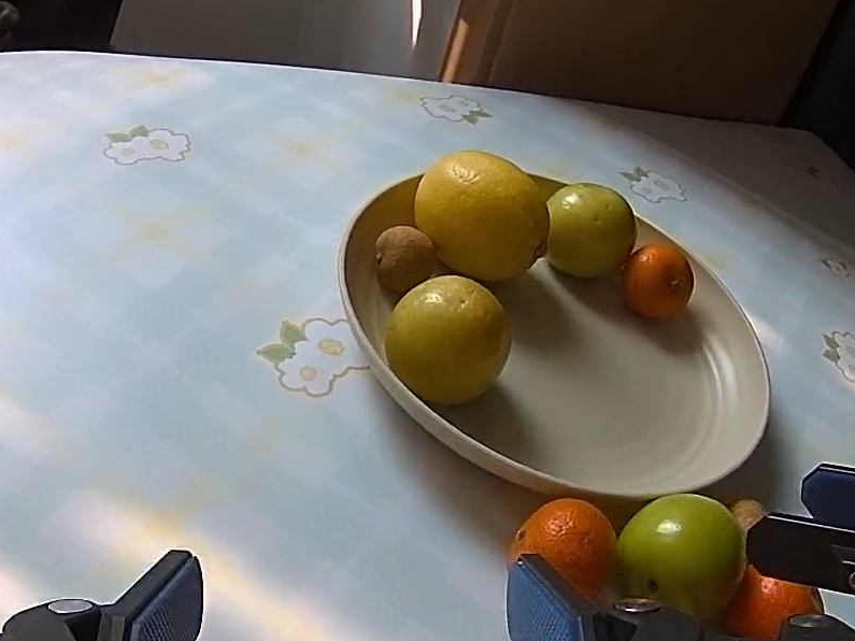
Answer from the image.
Would you say the yellow-green fruit @ (x=482, y=211) is wider than 3cm?
yes
Can you measure the yellow-green fruit @ (x=482, y=211) to the green apple @ (x=679, y=551) in centimetres? No need to be exact. Reply in plain English.
Measured in 3D, the distance from the yellow-green fruit @ (x=482, y=211) to the green apple @ (x=679, y=551) is 16cm.
How far into the scene is the yellow-green fruit @ (x=482, y=211), counting from the camera in centimetres? No need to be exact. Reply in plain English.
The distance from the camera to the yellow-green fruit @ (x=482, y=211) is 33cm.
Along the viewing direction, how far away is the cream plate in centimetres? No need to be exact. Reply in plain English.
The cream plate lies at roughly 33cm from the camera.
How far from the camera would you say the green apple @ (x=679, y=551) is in centimetres? No need to be exact. Reply in plain English.
The distance between the camera and the green apple @ (x=679, y=551) comes out to 24cm.
